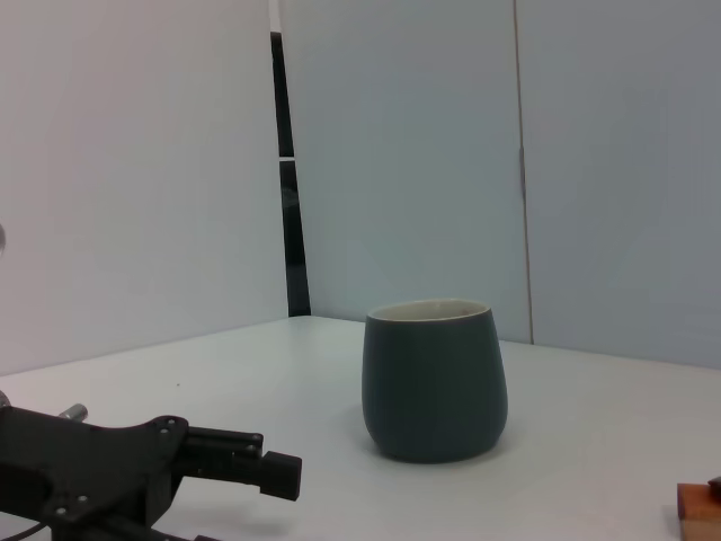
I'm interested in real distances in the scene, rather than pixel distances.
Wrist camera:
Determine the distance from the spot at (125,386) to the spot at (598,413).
Around 432 millimeters

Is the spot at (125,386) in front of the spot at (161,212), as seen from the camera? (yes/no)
Yes

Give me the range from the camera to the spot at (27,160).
Around 741 millimeters

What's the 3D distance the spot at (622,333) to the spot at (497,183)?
Around 195 millimeters

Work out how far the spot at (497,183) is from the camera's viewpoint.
Around 709 millimeters

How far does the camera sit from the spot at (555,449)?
Around 419 millimeters

